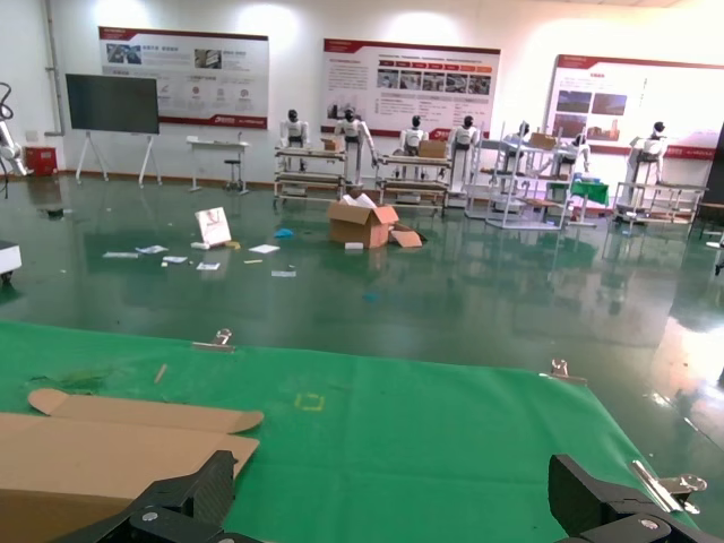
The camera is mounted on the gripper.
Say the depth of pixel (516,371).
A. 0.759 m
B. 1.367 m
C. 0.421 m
A
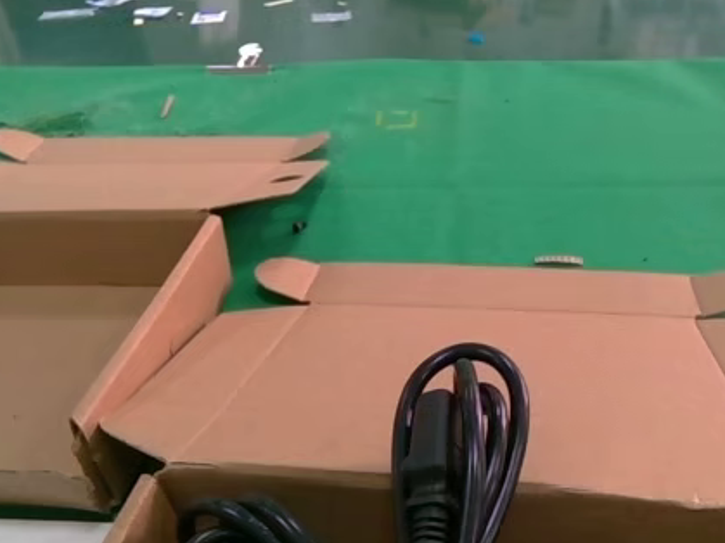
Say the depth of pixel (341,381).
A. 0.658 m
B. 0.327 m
B
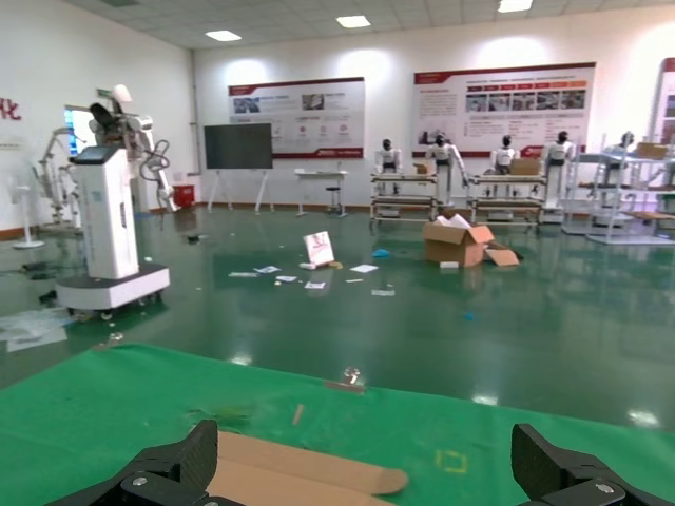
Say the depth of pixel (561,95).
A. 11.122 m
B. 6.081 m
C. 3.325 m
B
